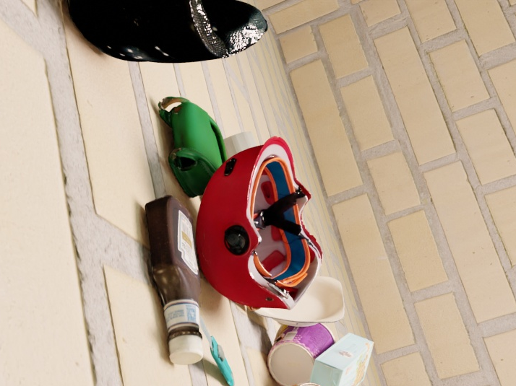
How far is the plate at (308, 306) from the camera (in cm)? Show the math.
Edges: (253, 309), (343, 298)
Real size ≈ 15.8 cm
Apparent size = sqrt((343 - 253)^2 + (309 - 298)^2) = 91 px
Focal length ≈ 660 px
Distance = focal length * real size / apparent size = 660 * 15.8 / 91 = 114.6 cm
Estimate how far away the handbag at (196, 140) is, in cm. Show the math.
Edges: (180, 97), (200, 196)
Real size ≈ 14.9 cm
Apparent size = sqrt((200 - 180)^2 + (196 - 97)^2) = 101 px
Distance = focal length * real size / apparent size = 660 * 14.9 / 101 = 97.4 cm
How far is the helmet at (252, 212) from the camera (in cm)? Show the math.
Edges: (270, 137), (269, 308)
Real size ≈ 24.0 cm
Apparent size = sqrt((270 - 269)^2 + (308 - 137)^2) = 171 px
Distance = focal length * real size / apparent size = 660 * 24.0 / 171 = 92.6 cm
